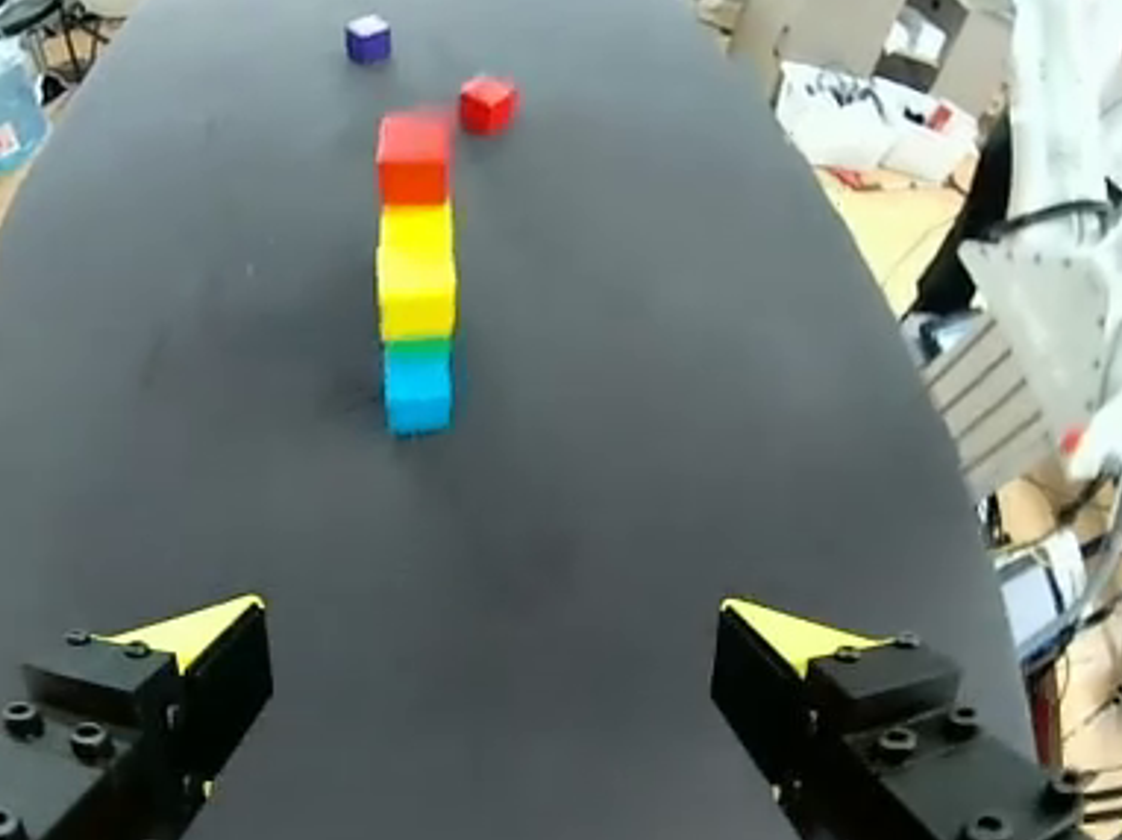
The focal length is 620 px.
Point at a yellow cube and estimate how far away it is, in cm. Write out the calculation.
Position in the image: (412, 280)
Edge pixels: (415, 251), (415, 339)
Apparent span = 339 - 251 = 88 px
True span ≈ 3.8 cm
Depth = focal length * true span / apparent span = 620 * 3.8 / 88 = 26.8 cm
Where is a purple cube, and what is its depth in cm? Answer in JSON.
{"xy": [365, 33], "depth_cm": 47.4}
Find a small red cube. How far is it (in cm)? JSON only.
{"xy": [491, 98], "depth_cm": 42.8}
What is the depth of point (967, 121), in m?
1.642
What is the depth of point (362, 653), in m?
0.254
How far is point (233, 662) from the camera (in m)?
0.086
